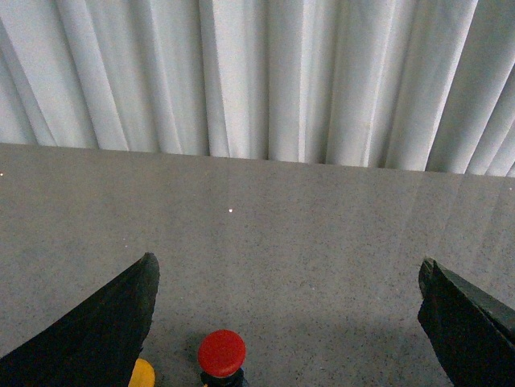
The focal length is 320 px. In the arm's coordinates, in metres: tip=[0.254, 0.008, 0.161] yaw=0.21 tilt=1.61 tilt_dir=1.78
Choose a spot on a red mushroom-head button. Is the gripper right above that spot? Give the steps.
Red mushroom-head button: pixel (223, 353)
Spot straight below the gripper: below the image
Error right in the image: about -0.032 m
Error up in the image: about 0.085 m
Image right, in the arm's axes = (cos(yaw), sin(yaw)) = (cos(0.21), sin(0.21)) = (0.978, 0.208)
Image up, in the arm's axes = (-sin(yaw), cos(yaw)) = (-0.208, 0.978)
Move = error right * image right + error up * image up = -0.032 * (0.978, 0.208) + 0.085 * (-0.208, 0.978) = (-0.049, 0.076) m
Target = tip + move = (0.254, 0.008) + (-0.049, 0.076) = (0.205, 0.084) m
Distance to move = sqrt((-0.049)^2 + 0.076^2) = 0.090 m
Lined up (within 0.02 m)? 0.090 >= 0.02, so no
